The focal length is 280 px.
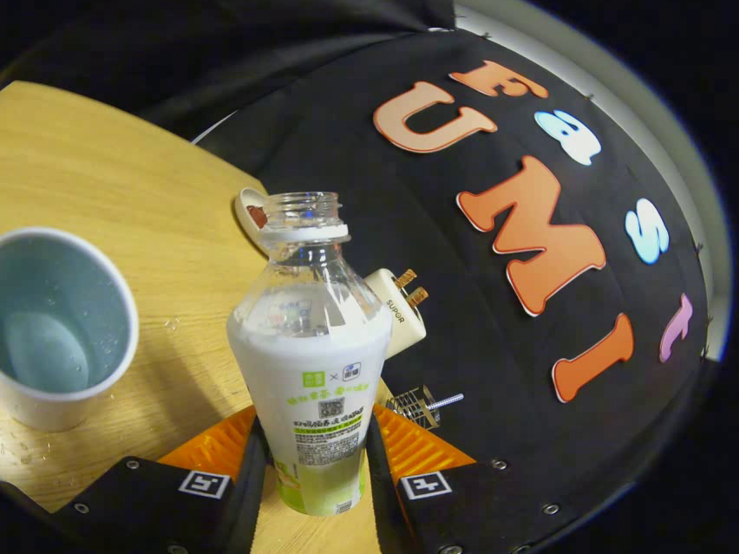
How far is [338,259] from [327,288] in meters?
0.012

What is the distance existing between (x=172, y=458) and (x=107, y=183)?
1.147 ft

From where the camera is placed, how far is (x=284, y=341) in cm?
7.3

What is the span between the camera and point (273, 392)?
3.10 inches

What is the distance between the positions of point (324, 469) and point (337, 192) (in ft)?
2.241

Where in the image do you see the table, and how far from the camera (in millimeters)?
[104,184], 207 millimeters

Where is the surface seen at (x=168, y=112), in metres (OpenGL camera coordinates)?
(-0.602, 0.636, -0.591)

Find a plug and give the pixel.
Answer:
(397, 310)

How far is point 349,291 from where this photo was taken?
0.290 feet

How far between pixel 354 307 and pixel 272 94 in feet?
3.565

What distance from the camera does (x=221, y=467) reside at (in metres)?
0.068

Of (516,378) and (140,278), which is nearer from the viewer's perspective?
(140,278)

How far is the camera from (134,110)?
0.491 m

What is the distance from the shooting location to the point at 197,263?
29.5cm

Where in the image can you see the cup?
(47,329)

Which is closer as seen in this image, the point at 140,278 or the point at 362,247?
the point at 140,278

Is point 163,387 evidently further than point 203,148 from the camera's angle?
No

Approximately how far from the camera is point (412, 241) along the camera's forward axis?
0.624 metres

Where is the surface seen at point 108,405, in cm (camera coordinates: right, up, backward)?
(-16.9, -9.9, -10.9)

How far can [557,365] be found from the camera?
0.522 m

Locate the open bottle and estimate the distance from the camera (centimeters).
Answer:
(312,359), 7.3 centimeters
